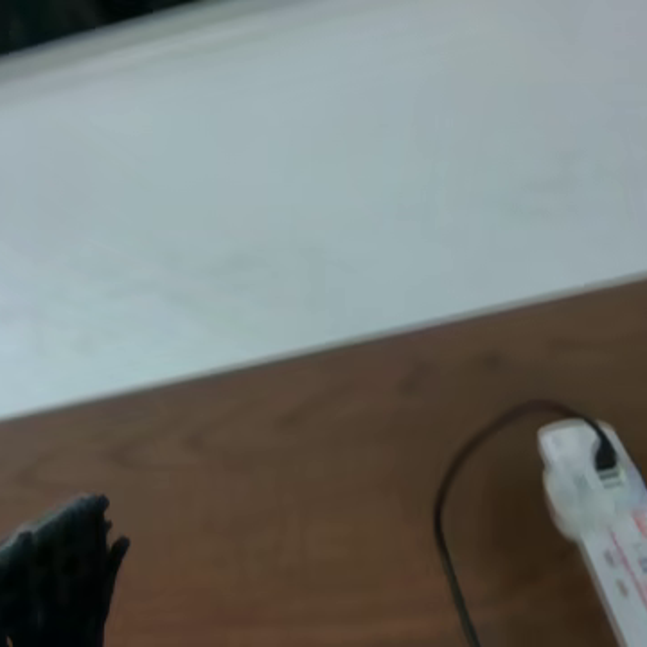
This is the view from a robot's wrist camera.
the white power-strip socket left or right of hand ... right
